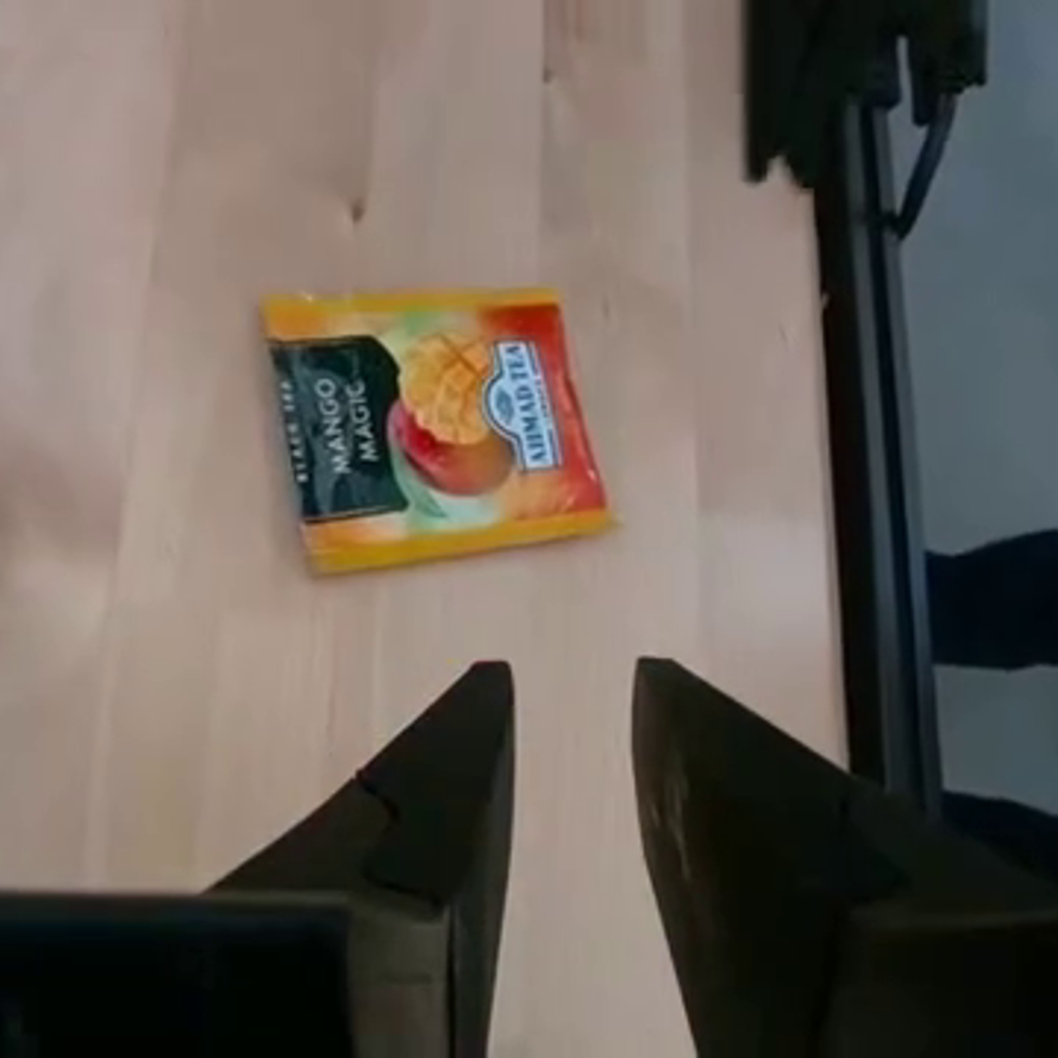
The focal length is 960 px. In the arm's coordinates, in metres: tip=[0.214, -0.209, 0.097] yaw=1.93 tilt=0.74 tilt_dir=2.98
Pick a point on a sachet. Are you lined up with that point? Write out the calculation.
Sachet: at (433, 421)
Spot straight below the gripper: (302, 753)
Gap right in the image ≈ 0.026 m
Gap up in the image ≈ 0.076 m
Image right, in the arm's axes = (cos(yaw), sin(yaw)) = (cos(1.93), sin(1.93)) = (-0.352, 0.936)
Image up, in the arm's axes = (-sin(yaw), cos(yaw)) = (-0.936, -0.352)
Move = gap right * image right + gap up * image up = 0.026 * (-0.352, 0.936) + 0.076 * (-0.936, -0.352) = (-0.080, -0.002) m
Target = tip + move = (0.214, -0.209) + (-0.080, -0.002) = (0.134, -0.211) m
Length of the move = sqrt((-0.080)^2 + (-0.002)^2) = 0.080 m
Lined up (within 0.02 m)? 0.080 >= 0.02, so no
